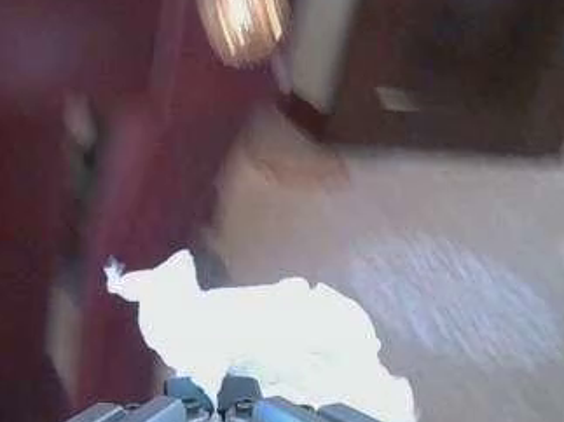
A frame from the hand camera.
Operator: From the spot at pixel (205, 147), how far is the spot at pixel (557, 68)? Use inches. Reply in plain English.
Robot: The spot at pixel (205, 147) and the spot at pixel (557, 68) sit about 80.1 inches from each other.
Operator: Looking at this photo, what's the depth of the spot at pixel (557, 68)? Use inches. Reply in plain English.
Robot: The spot at pixel (557, 68) is at a depth of 85.5 inches.
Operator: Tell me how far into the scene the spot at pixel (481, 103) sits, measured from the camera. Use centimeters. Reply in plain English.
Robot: The z-distance from the camera to the spot at pixel (481, 103) is 215.4 centimeters.
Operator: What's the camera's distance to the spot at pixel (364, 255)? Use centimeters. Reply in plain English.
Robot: In camera coordinates, the spot at pixel (364, 255) has a depth of 158.7 centimeters.
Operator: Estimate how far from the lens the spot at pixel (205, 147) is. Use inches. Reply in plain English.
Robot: In camera coordinates, the spot at pixel (205, 147) has a depth of 14.2 inches.
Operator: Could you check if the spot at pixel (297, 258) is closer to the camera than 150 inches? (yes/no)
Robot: yes
